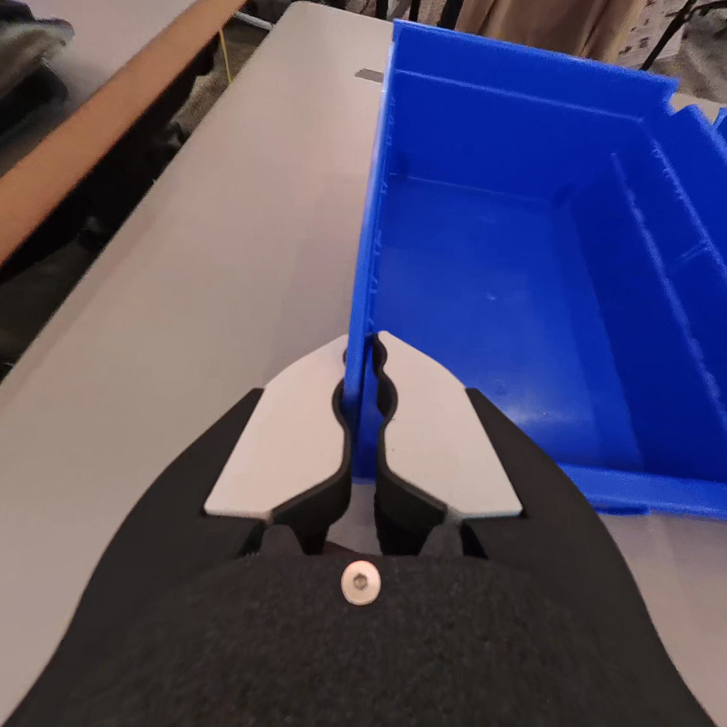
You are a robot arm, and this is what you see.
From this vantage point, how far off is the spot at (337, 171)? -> Approximately 298 mm
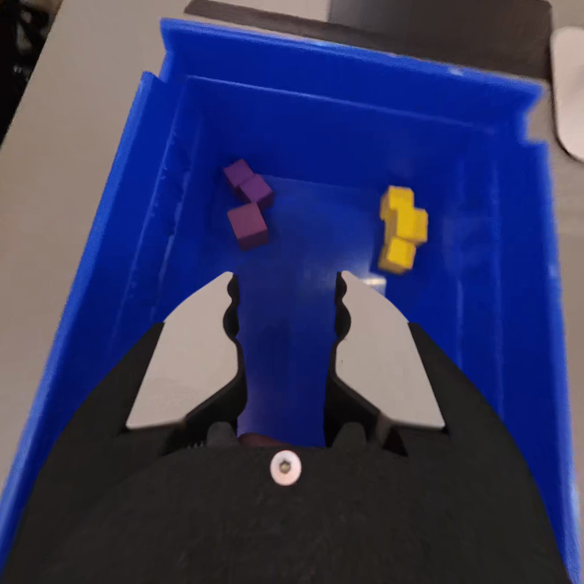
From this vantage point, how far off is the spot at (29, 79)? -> Approximately 252 mm
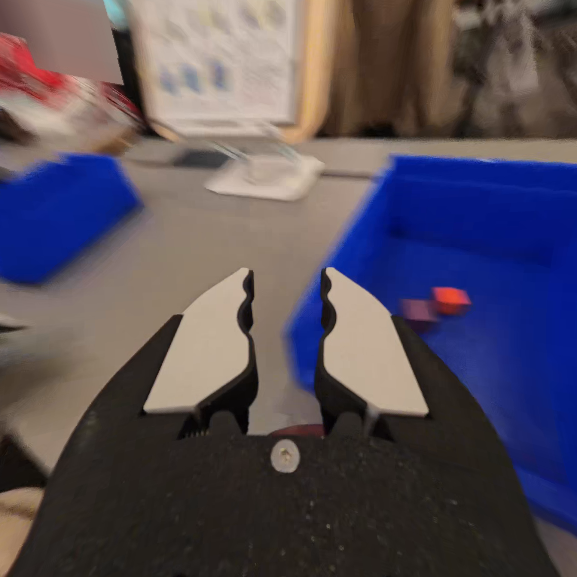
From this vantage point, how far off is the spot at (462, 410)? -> Approximately 62 mm
